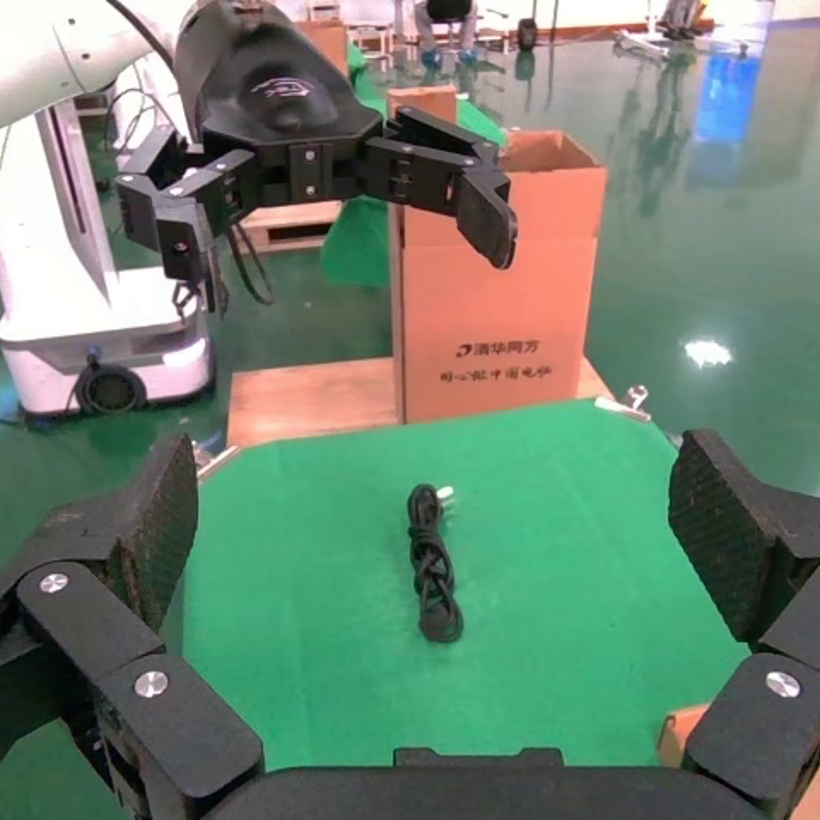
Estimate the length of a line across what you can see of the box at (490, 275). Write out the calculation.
Actual size ≈ 39.1 cm
Edges: (394, 277), (592, 274)
Size in pixels = √((592 − 394)² + (277 − 274)²) = 198 px
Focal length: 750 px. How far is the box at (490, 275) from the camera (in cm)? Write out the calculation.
Distance = focal length × actual size / size in pixels = 750 × 39.1 / 198 = 148.1 cm
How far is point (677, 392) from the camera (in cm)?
207.0
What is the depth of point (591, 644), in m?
0.681
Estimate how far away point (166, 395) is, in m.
2.181
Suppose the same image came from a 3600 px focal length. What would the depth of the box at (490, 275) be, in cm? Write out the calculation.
Distance = focal length × actual size / size in pixels = 3600 × 39.1 / 198 = 710.9 cm
